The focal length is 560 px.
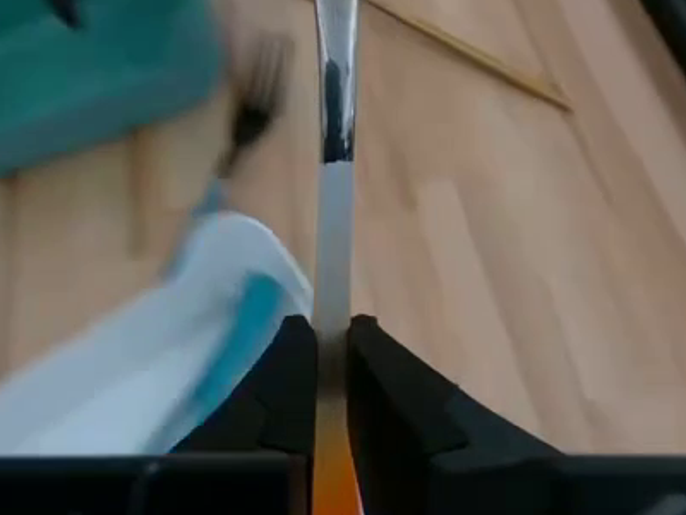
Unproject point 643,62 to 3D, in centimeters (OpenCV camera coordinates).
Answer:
(16.7, -10.9, 32.5)

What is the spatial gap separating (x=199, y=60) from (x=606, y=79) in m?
0.23

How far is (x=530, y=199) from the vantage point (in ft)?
0.98

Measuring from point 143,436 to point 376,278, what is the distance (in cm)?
13.8

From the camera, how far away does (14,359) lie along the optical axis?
281 mm

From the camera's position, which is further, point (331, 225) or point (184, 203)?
point (184, 203)

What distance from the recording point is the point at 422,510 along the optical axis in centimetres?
6.7

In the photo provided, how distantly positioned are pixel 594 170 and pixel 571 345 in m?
0.10

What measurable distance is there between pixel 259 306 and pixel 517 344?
0.12 m

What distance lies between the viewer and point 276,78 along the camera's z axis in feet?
1.11

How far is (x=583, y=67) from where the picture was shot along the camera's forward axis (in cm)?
32.6

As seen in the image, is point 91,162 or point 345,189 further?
point 91,162

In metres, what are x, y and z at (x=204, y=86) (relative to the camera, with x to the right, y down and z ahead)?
(-0.079, -0.098, 0.309)

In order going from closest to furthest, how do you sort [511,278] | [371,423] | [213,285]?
[371,423] < [213,285] < [511,278]

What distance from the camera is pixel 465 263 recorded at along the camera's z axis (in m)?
0.29

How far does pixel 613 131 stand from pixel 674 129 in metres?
0.03

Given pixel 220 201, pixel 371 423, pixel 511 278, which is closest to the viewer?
pixel 371 423

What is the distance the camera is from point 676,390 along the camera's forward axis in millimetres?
260

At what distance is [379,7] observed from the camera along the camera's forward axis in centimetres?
35.2

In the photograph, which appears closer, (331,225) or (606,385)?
(331,225)

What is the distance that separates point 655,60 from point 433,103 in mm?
124

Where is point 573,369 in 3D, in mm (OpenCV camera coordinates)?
(103, 51, 265)

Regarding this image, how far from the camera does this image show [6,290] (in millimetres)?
296
